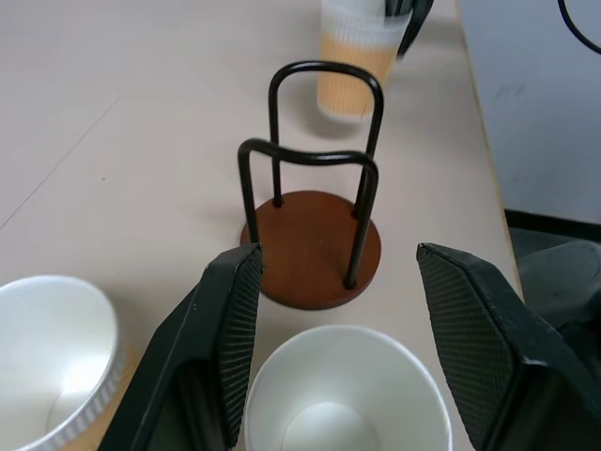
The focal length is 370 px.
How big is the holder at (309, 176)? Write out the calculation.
Physical size: about 15.2 cm
Edge pixels: (307, 309), (312, 61)
Apparent size = sqrt((312 - 307)^2 + (309 - 61)^2) = 248 px
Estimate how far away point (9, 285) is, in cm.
16.1
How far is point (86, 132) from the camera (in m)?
0.360
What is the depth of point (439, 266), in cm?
9.0
